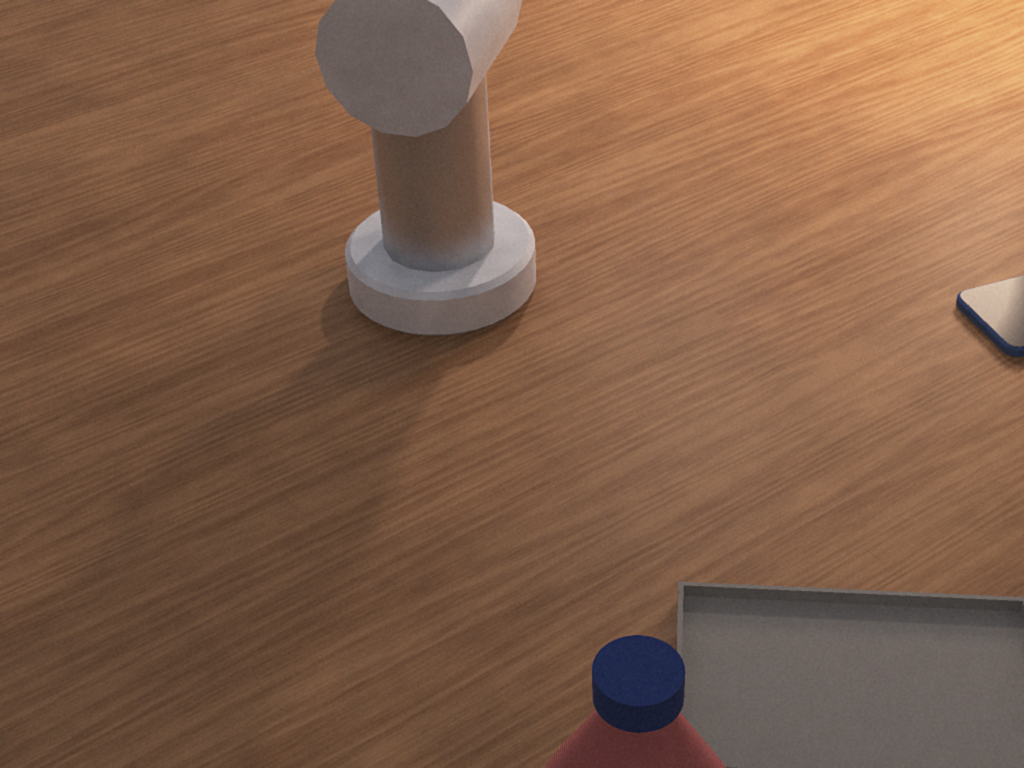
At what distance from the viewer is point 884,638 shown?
0.799m

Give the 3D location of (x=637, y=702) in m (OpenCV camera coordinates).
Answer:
(0.040, 0.100, 0.494)

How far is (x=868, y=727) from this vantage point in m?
0.755

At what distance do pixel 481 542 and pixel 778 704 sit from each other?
192 mm

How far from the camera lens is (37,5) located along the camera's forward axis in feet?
4.766

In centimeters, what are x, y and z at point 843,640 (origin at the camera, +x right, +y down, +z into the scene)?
(16.9, 13.1, 79.9)

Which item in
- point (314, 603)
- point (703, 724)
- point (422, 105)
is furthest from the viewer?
point (422, 105)

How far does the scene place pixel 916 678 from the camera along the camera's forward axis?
0.777 meters

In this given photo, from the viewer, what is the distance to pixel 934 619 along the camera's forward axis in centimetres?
80.8

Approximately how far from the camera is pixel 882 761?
739 mm

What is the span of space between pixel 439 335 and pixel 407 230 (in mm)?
72

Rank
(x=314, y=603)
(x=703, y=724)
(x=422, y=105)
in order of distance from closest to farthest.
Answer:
(x=703, y=724), (x=314, y=603), (x=422, y=105)

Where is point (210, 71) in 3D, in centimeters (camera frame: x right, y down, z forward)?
(-25.7, -26.6, 133.3)

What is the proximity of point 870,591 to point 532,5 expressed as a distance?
0.765 meters

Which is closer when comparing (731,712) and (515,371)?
(731,712)

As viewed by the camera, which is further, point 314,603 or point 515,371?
point 515,371

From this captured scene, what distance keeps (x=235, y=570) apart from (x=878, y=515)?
358 mm

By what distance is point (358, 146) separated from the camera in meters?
1.223

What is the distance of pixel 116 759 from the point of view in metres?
0.761

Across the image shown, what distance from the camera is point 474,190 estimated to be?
99.4 cm

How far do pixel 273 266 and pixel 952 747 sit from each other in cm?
57.4

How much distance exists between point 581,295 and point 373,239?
14.5cm

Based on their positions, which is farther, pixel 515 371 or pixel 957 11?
pixel 957 11
